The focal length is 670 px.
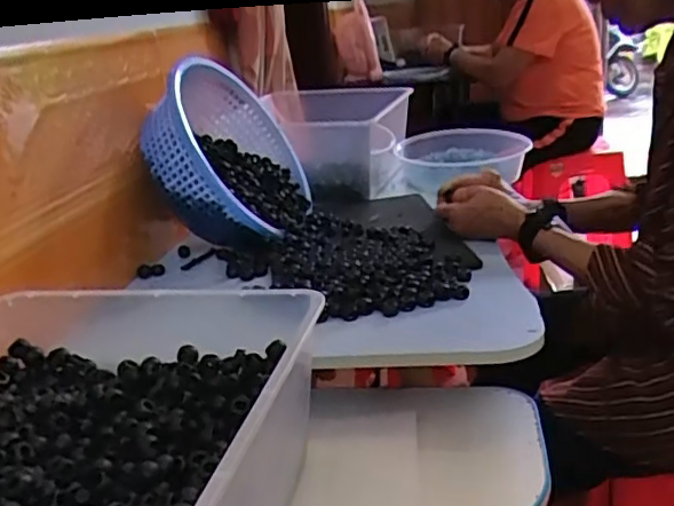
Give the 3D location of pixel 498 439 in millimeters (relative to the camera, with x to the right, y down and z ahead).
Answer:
(144, 166, 587)

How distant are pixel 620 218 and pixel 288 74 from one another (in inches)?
29.79

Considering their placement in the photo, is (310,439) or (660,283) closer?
(310,439)

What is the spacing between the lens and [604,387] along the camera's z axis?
2.585 feet

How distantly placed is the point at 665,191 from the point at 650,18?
20.3cm

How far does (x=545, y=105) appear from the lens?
2200mm

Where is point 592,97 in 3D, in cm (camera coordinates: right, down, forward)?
(78.8, -47.9, 200.8)

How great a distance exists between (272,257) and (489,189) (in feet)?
0.977

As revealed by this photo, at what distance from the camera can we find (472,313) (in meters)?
0.677

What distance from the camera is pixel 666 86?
70.6 centimetres

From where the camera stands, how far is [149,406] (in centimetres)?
54.3

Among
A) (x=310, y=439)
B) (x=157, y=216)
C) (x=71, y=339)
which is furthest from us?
(x=157, y=216)

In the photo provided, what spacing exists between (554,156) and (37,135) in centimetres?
173.0

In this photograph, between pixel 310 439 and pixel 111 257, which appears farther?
pixel 111 257

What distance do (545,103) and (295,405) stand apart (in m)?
1.843

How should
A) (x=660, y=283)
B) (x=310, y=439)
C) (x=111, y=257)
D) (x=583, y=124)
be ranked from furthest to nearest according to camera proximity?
(x=583, y=124) > (x=111, y=257) > (x=660, y=283) > (x=310, y=439)

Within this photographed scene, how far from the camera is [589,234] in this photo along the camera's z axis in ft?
3.191

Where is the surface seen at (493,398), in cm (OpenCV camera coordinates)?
(15.1, 14.1, 63.3)

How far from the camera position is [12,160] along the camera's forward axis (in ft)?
2.227

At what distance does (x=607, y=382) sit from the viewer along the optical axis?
0.789 metres

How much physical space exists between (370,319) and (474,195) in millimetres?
279

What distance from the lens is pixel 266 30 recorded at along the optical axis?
4.292 ft

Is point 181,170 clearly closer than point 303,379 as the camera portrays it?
No
